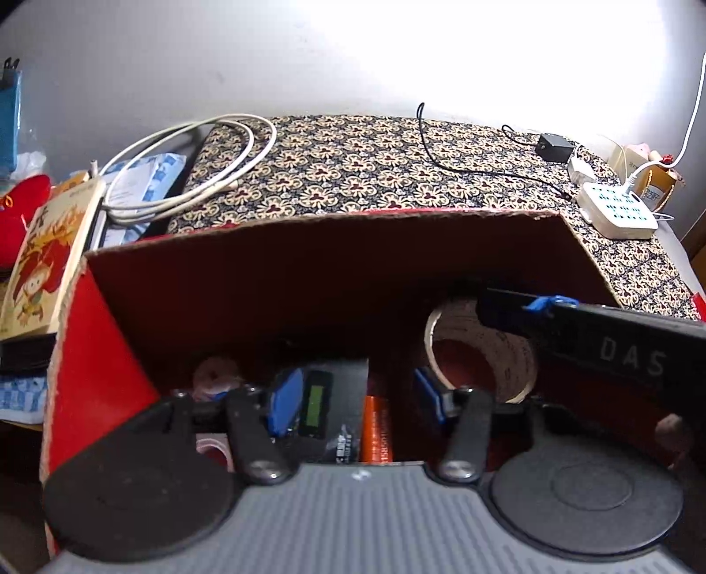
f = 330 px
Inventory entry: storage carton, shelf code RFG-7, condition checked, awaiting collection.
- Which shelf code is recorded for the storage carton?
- The recorded shelf code is RFG-7.
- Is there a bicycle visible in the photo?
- No, there is no bicycle visible in the photo.
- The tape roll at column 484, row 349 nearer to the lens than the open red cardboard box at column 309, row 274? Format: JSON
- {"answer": false}
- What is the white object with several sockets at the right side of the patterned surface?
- It is a power strip.
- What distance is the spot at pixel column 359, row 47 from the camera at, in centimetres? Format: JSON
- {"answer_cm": 39.2}
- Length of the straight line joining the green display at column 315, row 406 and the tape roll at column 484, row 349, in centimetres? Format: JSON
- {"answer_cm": 14.0}
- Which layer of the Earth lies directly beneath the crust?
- The mantle lies directly beneath the Earth's crust.
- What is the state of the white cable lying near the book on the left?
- Loosely coiled
